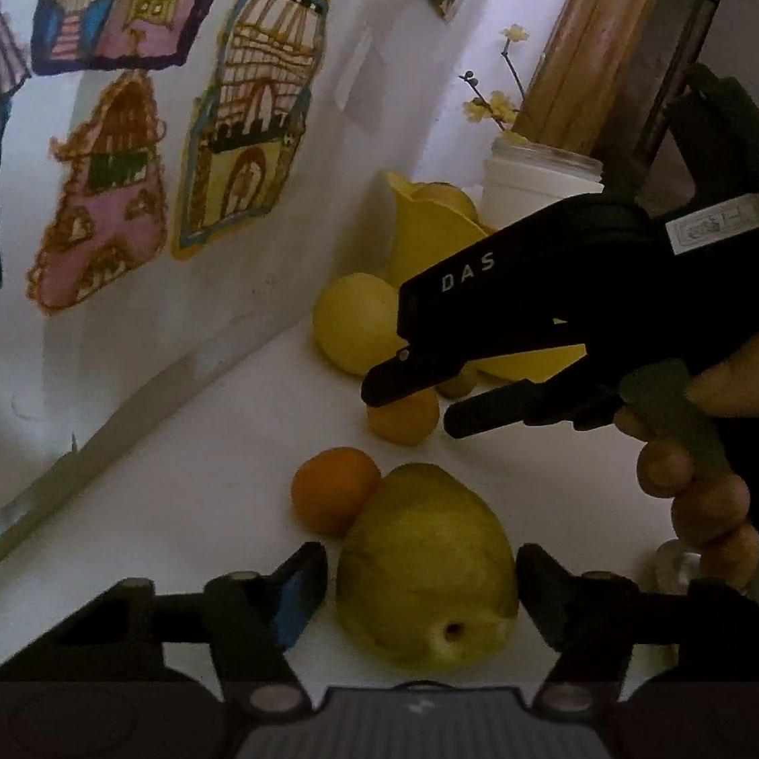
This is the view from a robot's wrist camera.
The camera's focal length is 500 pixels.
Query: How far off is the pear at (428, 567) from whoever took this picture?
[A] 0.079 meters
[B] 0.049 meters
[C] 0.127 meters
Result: [C]
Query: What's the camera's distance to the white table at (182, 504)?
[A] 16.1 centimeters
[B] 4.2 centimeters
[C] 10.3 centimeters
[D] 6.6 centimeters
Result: [A]
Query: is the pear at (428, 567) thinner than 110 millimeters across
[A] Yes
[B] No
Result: [A]
